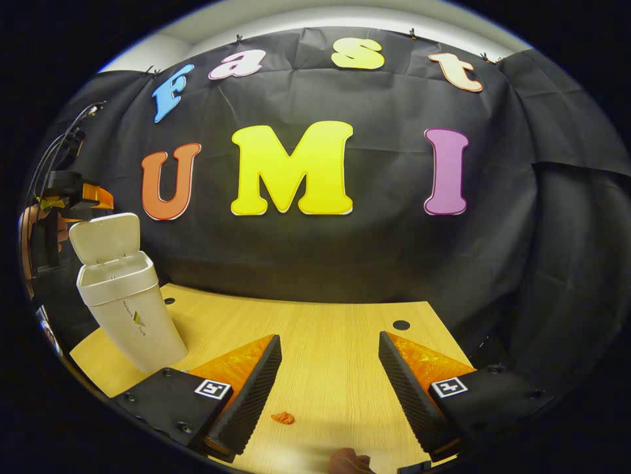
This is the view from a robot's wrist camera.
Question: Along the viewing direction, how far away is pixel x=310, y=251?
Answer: around 63.1 centimeters

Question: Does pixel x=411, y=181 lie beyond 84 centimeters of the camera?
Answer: no

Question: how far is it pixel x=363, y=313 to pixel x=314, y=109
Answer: around 75.5 centimeters

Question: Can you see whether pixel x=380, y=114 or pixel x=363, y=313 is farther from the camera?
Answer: pixel x=363, y=313

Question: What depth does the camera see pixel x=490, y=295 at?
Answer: around 58.5 centimeters

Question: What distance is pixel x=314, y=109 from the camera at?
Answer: around 53.9 centimeters

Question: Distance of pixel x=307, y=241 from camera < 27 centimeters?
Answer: no

